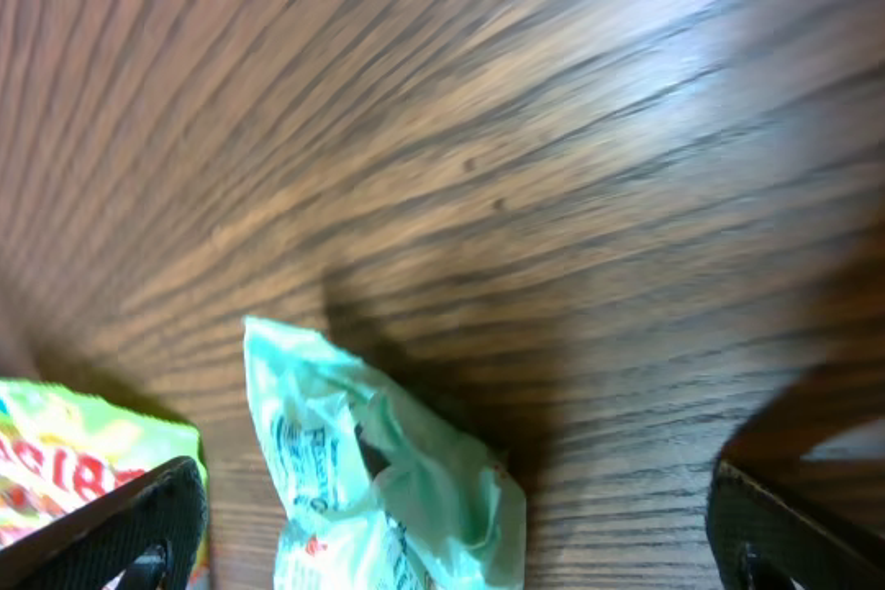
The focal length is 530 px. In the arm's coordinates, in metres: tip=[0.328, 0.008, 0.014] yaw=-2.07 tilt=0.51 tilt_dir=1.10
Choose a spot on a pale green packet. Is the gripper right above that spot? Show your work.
Pale green packet: at (410, 526)
Spot straight below the gripper: (510, 412)
Offset right in the image ~ -0.007 m
Offset up in the image ~ -0.008 m
Image right, in the arm's axes = (cos(yaw), sin(yaw)) = (cos(-2.07), sin(-2.07)) = (-0.479, -0.878)
Image up, in the arm's axes = (-sin(yaw), cos(yaw)) = (0.878, -0.479)
Move = offset right * image right + offset up * image up = -0.007 * (-0.479, -0.878) + (-0.008) * (0.878, -0.479) = (-0.004, 0.010) m
Target = tip + move = (0.328, 0.008) + (-0.004, 0.010) = (0.324, 0.018) m
Distance to move = sqrt((-0.004)**2 + 0.010**2) = 0.011 m
Lined up (within 0.02 m)? 0.011 < 0.02, so yes
